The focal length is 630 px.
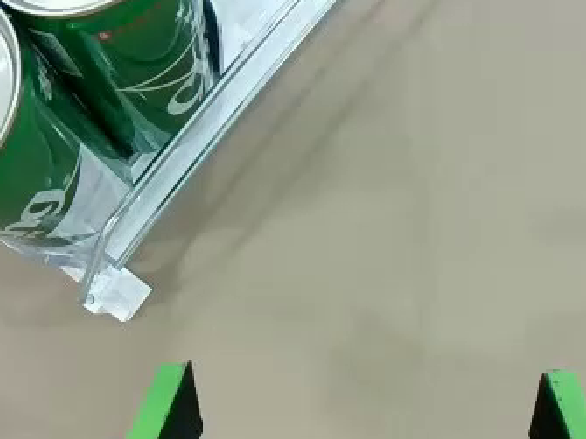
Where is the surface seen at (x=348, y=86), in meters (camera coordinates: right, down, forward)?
(0.024, -0.059, 0.275)

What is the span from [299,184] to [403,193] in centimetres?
4.5

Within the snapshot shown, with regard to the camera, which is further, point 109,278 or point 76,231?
point 109,278

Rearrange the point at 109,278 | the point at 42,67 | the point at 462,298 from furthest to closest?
the point at 462,298 → the point at 109,278 → the point at 42,67

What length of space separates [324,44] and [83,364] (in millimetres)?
176

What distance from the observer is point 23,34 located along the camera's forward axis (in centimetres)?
13.7

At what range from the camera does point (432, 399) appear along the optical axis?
0.852ft

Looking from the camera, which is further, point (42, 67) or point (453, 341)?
point (453, 341)

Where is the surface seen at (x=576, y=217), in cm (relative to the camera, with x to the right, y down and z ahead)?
(13.2, 0.0, 27.3)

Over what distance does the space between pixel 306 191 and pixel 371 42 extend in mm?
75

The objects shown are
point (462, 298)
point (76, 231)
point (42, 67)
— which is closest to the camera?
point (42, 67)

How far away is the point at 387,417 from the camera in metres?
0.258

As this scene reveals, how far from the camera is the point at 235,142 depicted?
0.270 meters

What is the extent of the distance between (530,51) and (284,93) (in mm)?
122

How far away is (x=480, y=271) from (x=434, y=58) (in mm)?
100

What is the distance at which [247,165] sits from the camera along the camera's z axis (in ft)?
0.882

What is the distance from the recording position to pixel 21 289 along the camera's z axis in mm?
257

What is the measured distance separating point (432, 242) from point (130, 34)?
0.167 meters

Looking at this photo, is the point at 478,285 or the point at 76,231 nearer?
the point at 76,231

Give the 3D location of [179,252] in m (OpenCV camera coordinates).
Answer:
(-0.048, 0.014, 0.263)

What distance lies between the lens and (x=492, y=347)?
264 mm

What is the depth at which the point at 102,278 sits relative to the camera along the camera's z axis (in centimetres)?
24.2

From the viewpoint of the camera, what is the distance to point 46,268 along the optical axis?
259mm
